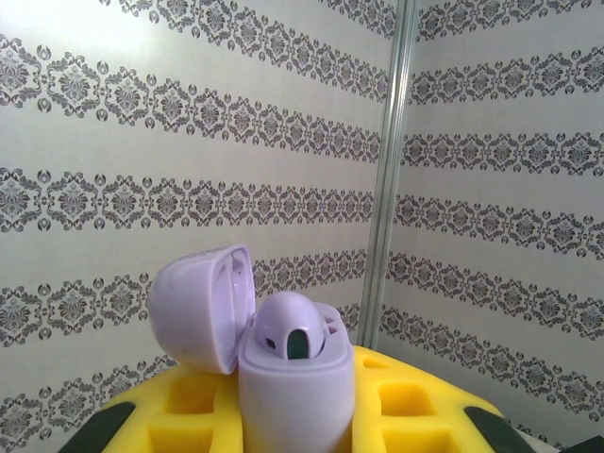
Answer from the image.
What's the distance between the purple earbud @ (293, 330) and the purple charging case @ (294, 396)?
1.0 centimeters.
Compute the depth of the purple charging case @ (294, 396) in camera coordinates.
Options: 3.3 centimeters | 5.6 centimeters
5.6 centimeters
How far apart are the point at (406, 50) and the point at (19, 331) in real space, point to point?
Options: 85.7 centimeters | 59.5 centimeters
85.7 centimeters
Now find how far the point at (19, 180) is from the point at (118, 168).
Options: 7.2 centimeters | 15.9 centimeters | 10.7 centimeters
10.7 centimeters
Give me the range from the camera to the purple earbud @ (293, 330).
Options: 3.0 centimeters | 6.2 centimeters
6.2 centimeters
Kindly provide the distance between the point at (95, 395) and the point at (316, 317).
Options: 55.6 centimeters | 28.2 centimeters
55.6 centimeters
What's the depth of the point at (118, 168) in this frame?
Options: 31.5 centimeters | 47.6 centimeters
47.6 centimeters
